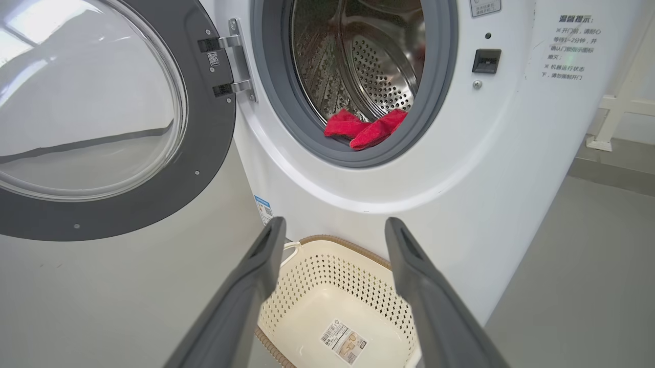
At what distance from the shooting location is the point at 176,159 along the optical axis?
1.435ft

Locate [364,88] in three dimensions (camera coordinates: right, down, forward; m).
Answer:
(0.100, -0.251, 0.670)

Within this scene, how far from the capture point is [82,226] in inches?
14.27

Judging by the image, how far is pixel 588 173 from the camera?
0.747 meters

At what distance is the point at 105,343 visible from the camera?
1.593 feet

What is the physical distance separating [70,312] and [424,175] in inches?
32.02

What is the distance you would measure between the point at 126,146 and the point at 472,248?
546mm

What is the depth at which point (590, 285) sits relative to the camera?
48.5cm

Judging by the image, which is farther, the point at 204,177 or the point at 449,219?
the point at 204,177

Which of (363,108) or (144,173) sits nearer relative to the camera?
(144,173)

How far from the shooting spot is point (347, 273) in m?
0.522

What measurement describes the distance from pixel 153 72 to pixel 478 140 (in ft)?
1.519

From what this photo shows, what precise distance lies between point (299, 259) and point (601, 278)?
24.90 inches

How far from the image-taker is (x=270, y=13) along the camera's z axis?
1.308 feet

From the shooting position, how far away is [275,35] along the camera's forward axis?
0.428 meters

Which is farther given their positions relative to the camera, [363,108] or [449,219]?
[363,108]

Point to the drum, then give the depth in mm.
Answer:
(358,62), 652 mm

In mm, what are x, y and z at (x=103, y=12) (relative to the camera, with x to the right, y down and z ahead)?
(-299, -229, 319)
